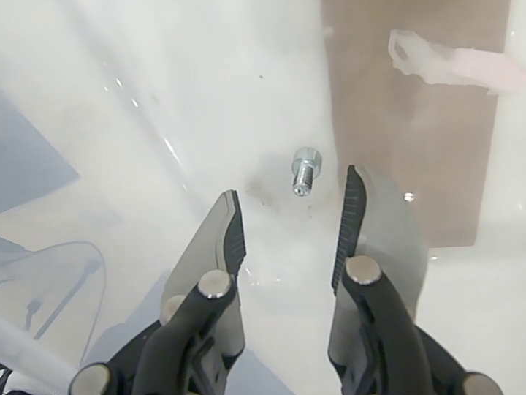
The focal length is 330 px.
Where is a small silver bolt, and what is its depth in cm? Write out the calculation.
Location: (302, 169)
Opposite edges: (306, 147), (306, 196)
Apparent span = 196 - 147 = 49 px
Actual span ~ 2.2 cm
Distance = focal length * actual span / apparent span = 330 * 2.2 / 49 = 14.8 cm
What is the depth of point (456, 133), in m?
0.14
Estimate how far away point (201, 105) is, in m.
0.14
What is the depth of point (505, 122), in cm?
13.1
